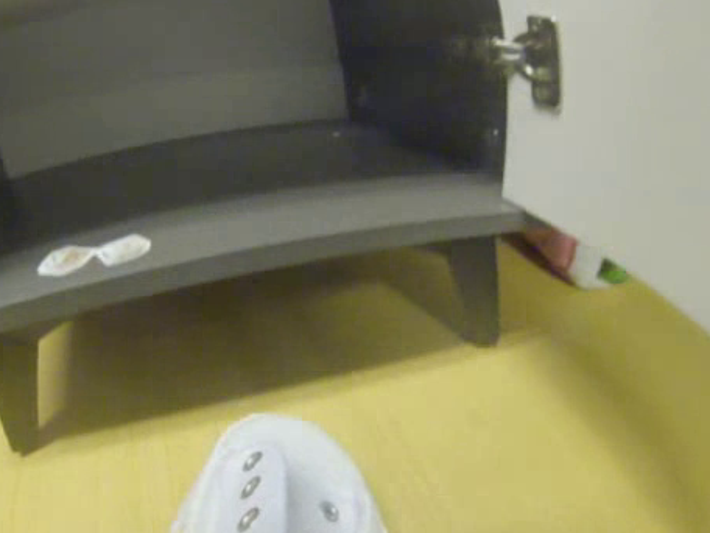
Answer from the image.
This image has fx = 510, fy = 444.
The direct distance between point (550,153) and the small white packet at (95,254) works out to 229 mm.
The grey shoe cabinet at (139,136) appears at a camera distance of 425 mm.
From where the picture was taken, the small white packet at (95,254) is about 215 mm away.
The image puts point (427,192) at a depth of 286 mm.
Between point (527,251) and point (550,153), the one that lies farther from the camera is point (527,251).
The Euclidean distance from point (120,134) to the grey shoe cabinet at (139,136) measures 17 mm.
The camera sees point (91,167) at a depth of 371 mm.
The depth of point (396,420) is 267 mm.
